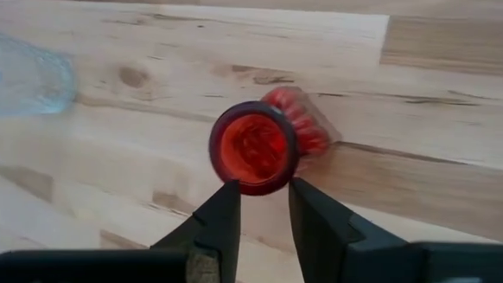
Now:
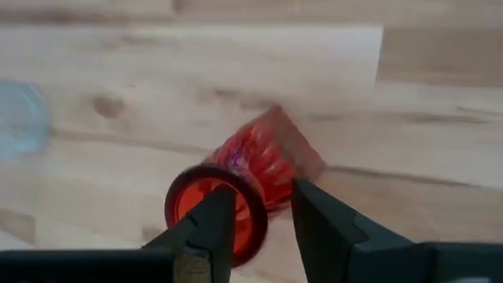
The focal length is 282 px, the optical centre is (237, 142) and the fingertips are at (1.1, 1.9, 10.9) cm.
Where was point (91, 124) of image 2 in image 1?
[115, 92]
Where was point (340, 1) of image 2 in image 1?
out of view
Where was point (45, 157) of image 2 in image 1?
[69, 121]
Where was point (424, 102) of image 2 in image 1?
[420, 85]
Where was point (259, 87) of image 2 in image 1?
[273, 66]
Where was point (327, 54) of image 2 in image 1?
[336, 38]
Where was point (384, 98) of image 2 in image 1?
[384, 80]
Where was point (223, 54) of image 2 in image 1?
[242, 33]
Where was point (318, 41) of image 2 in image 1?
[329, 27]
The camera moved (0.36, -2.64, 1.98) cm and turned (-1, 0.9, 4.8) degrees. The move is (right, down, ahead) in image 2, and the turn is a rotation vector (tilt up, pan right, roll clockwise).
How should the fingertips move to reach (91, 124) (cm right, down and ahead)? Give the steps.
In image 1: (115, 92)
Lens distortion: small
With the camera's turn undone = (115, 92) rotated by (1, -0.9, -4.8) degrees = (105, 97)
Shift in y = 97 - 124 = -27 px
Pixels from centre = 97 - 142 = -45 px
Depth = (focal length · move down - pixels from centre · move ahead) / shift = (282 · (-2.64) - (-45) · 1.98) / (-27) = (-744.48 - (-89.1)) / (-27) = -655.38 / (-27) = 24.3 cm
Right of the camera = (x - centre x) · depth / focal length = (91 - 237) · 24.3 / 282 = -12.6 cm
Down from the camera = (y - centre y) · depth / focal length = (124 - 142) · 24.3 / 282 = -1.6 cm
Offset = (right, down, depth) - fingertips = (-12.6, -1.6, 24.3) - (1.1, 1.9, 10.9) = (-13.7, -3.5, 13.4) cm
If I closed now, would that point be between the fingertips? no
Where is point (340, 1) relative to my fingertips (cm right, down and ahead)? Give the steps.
In image 1: out of view, so can't triangulate
Depth ≈ 17.2 cm
Right of the camera ≈ 6.4 cm
Down from the camera ≈ -8.7 cm
Offset = (right, down, depth) - fingertips = (6.4, -8.7, 17.2) - (1.1, 1.9, 10.9) = (5.3, -10.6, 6.3) cm
If I closed now, would that point be between the fingertips? no
